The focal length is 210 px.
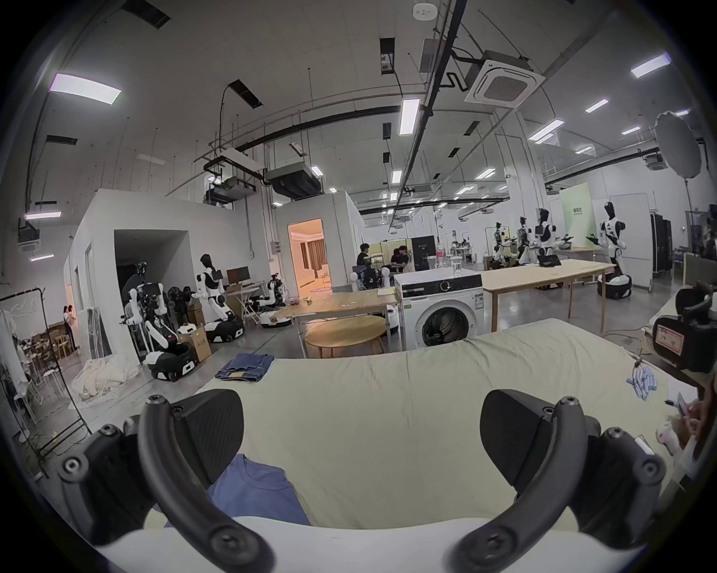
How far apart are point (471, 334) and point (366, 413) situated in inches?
43.28

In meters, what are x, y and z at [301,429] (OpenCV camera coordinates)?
(-0.180, 0.447, 0.554)

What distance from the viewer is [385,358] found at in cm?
99.4

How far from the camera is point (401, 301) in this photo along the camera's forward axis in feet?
4.638

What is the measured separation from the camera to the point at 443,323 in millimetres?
1786

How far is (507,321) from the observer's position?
2.449 metres

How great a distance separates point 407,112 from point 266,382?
4102 mm

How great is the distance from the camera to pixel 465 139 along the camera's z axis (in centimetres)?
640.4

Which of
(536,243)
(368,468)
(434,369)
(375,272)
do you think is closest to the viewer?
(368,468)

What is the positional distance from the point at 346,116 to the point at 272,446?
4.345 metres

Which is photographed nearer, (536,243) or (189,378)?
(189,378)

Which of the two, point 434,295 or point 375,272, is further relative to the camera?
point 375,272

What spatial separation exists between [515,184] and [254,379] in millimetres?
7436

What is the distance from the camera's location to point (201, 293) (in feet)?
9.684

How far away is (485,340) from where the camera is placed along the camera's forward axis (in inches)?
36.58

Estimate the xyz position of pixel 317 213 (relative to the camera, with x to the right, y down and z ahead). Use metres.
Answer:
(-1.258, -2.247, 6.170)

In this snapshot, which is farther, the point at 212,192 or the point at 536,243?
the point at 212,192

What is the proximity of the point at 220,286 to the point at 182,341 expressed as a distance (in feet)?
4.528

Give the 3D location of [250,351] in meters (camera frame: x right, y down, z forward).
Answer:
(-1.529, 0.908, 2.656)

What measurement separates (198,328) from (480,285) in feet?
11.159

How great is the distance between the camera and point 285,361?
1.080m

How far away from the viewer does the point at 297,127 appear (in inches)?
121.32

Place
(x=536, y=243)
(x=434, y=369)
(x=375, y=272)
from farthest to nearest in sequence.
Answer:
(x=536, y=243) > (x=375, y=272) > (x=434, y=369)
